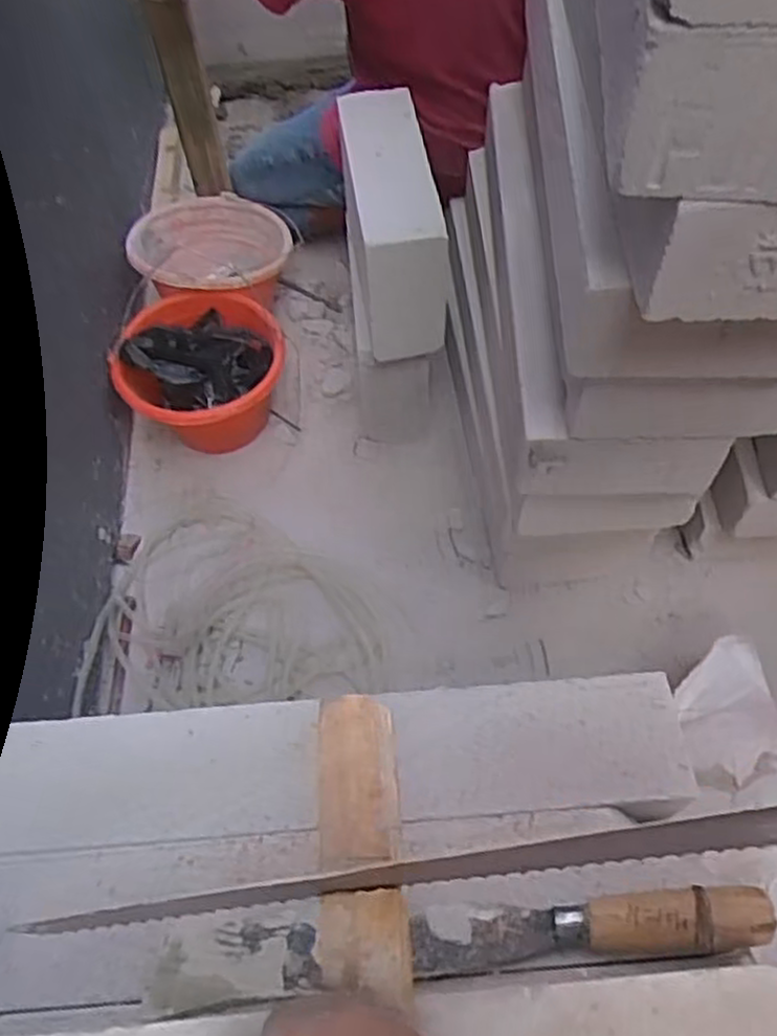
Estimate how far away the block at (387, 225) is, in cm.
107.0
